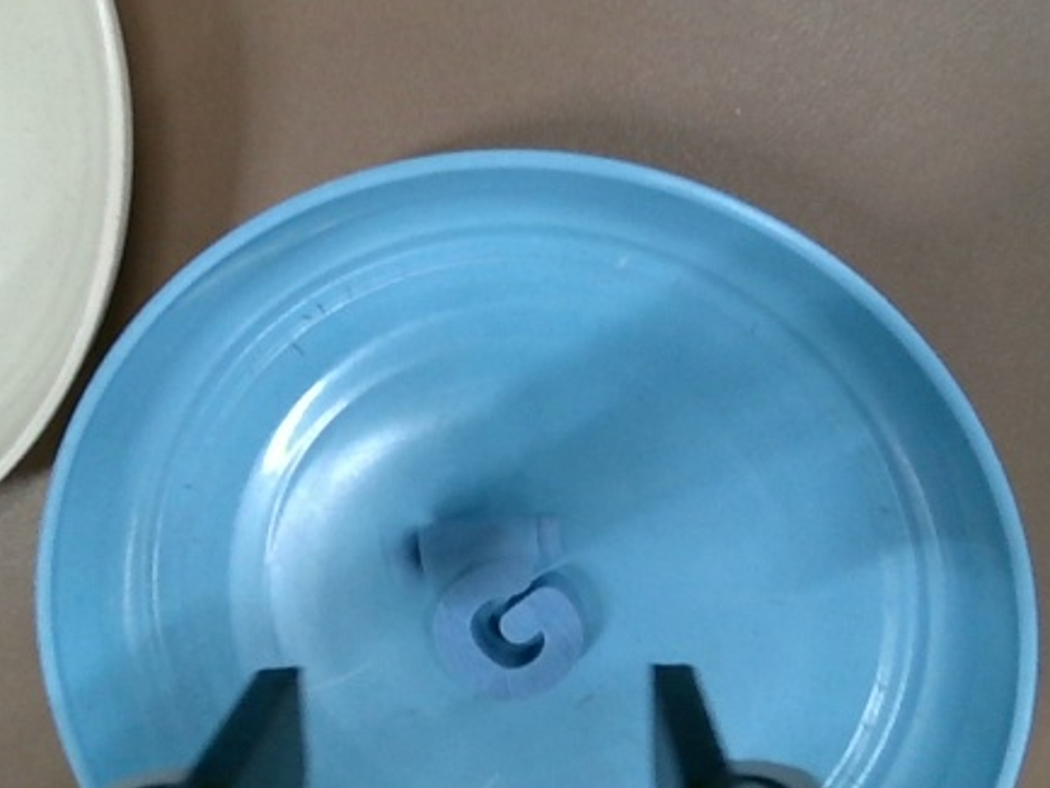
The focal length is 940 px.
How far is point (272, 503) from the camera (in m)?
0.210
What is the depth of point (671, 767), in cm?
12.9
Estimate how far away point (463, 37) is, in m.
0.190
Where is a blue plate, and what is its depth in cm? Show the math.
Pixel: (586, 344)
Edge pixels: (42, 547), (1024, 547)
Apparent size = 1024 - 42 = 982 px
True size: about 19.1 cm
Distance from the camera = focal length * true size / apparent size = 940 * 19.1 / 982 = 18.3 cm
